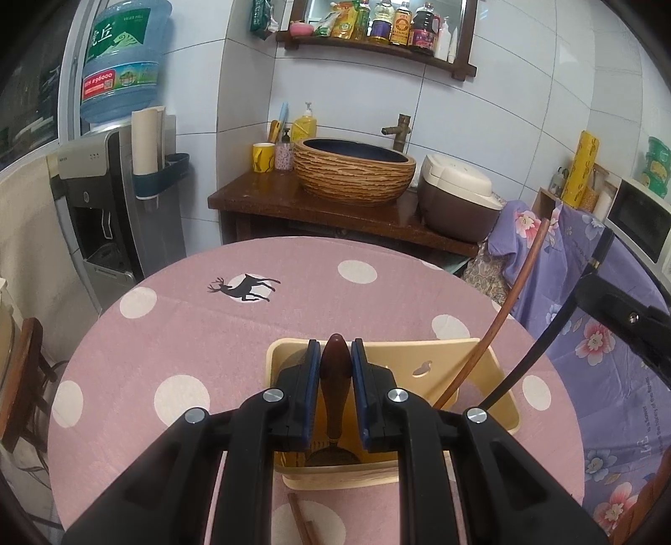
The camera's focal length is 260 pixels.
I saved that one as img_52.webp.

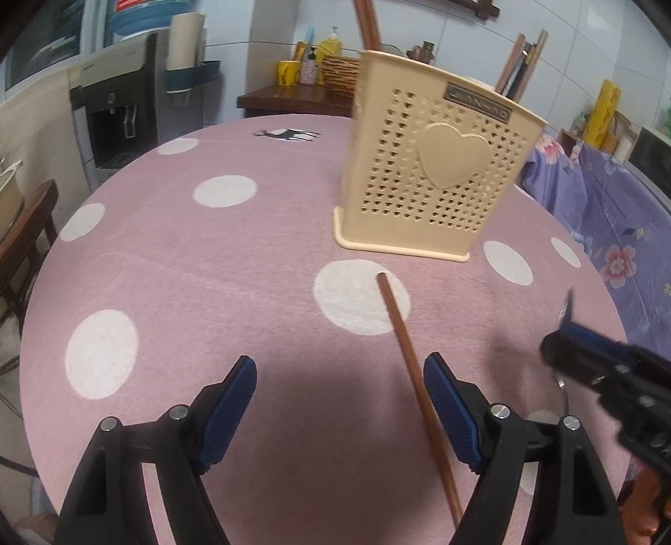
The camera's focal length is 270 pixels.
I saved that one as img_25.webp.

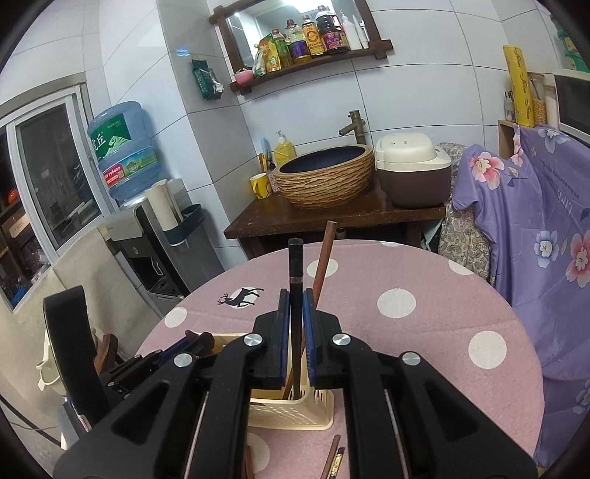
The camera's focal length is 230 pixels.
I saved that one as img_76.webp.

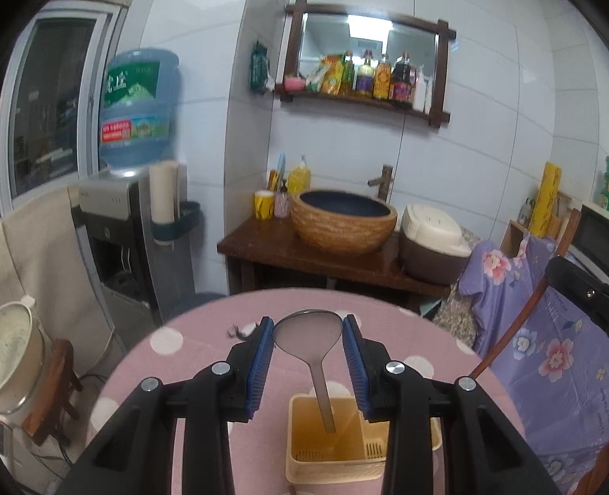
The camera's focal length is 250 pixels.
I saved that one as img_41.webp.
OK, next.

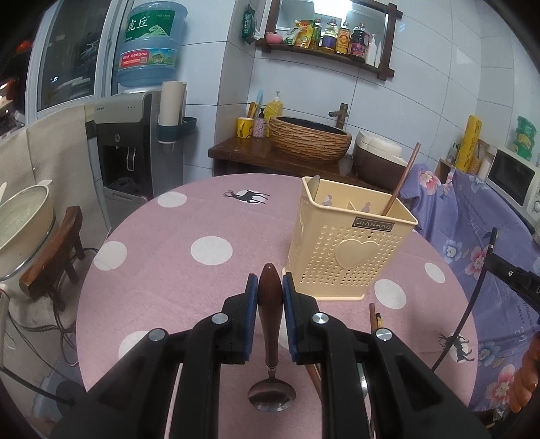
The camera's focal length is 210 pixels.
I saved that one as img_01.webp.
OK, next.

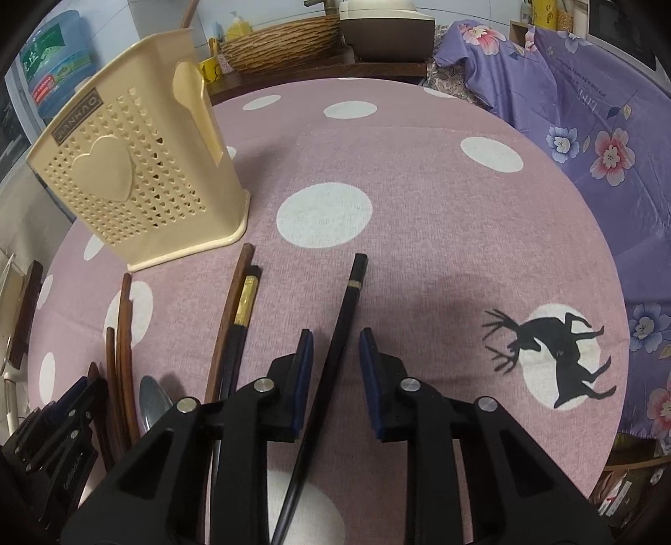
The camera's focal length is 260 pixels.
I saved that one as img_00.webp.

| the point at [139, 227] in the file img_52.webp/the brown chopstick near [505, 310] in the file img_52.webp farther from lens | point at [139, 227] in the file img_52.webp |
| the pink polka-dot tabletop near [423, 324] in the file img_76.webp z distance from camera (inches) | 11.9 |
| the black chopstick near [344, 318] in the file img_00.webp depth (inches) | 5.3 |
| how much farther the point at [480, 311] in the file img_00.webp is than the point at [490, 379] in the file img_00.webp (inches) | 0.8 |
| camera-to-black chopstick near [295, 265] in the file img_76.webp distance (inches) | 4.4 |
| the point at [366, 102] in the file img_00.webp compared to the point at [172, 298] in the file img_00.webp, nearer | point at [172, 298] in the file img_00.webp |
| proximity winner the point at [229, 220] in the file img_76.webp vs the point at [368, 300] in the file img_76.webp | point at [368, 300] in the file img_76.webp |
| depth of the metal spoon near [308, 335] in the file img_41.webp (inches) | 4.6 |
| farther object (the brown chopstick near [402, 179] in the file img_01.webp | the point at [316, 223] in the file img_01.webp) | brown chopstick near [402, 179] in the file img_01.webp |
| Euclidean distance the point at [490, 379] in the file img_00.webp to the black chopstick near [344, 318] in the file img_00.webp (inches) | 3.4 |
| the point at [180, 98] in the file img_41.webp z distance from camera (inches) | 25.8 |
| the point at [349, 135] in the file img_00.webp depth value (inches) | 9.8 |
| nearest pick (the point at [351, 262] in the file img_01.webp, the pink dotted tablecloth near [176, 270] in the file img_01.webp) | point at [351, 262] in the file img_01.webp |
